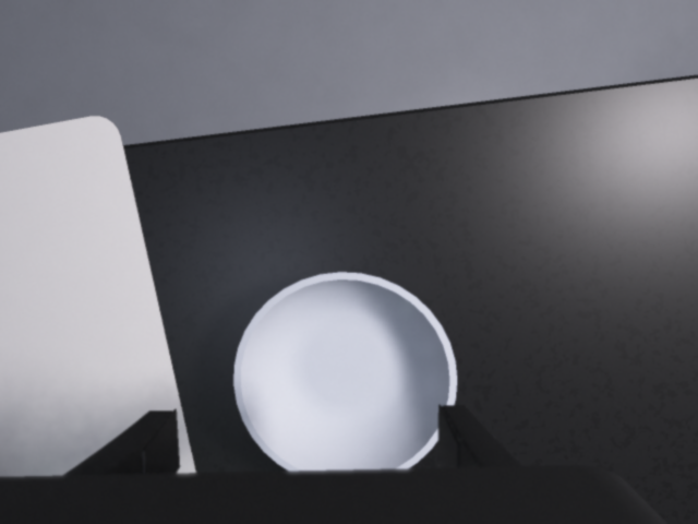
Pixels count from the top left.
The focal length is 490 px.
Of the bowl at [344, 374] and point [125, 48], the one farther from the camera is point [125, 48].
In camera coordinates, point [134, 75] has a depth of 33.1 inches.
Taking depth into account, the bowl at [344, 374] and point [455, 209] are 3.7 inches apart.
